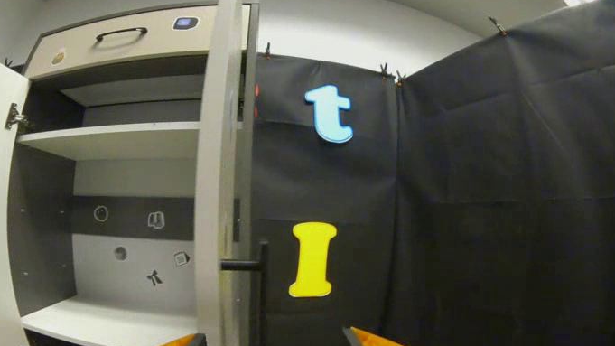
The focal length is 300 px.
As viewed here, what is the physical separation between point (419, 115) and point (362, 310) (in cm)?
92.1

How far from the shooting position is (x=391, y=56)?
200.6cm

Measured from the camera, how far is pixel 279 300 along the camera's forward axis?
0.954m

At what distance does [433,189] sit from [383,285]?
0.478 meters

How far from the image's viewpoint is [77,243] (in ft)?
1.928

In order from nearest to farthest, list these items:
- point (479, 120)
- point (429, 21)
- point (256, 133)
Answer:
1. point (479, 120)
2. point (256, 133)
3. point (429, 21)

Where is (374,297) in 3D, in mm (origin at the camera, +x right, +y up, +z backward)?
(285, -557, -1048)

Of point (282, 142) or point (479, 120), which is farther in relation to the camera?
point (282, 142)

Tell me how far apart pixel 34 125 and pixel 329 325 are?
1.205m

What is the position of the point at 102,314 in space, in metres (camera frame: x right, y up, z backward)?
(-0.469, -0.365, -0.469)

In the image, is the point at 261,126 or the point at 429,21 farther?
the point at 429,21

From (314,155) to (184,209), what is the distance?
0.554 metres

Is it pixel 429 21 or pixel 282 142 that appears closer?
pixel 282 142

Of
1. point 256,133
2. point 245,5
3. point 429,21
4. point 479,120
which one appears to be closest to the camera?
point 245,5

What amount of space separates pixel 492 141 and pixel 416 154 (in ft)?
1.155

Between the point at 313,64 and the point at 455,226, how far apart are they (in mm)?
911

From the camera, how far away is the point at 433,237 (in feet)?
3.123

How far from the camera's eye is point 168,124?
0.440 meters

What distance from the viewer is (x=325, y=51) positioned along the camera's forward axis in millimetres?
1287

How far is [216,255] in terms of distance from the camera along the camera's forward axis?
0.171 m

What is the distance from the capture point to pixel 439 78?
3.394 ft

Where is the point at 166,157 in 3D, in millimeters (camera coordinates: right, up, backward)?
(-348, 50, -661)

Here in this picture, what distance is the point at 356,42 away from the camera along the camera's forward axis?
195.6 centimetres
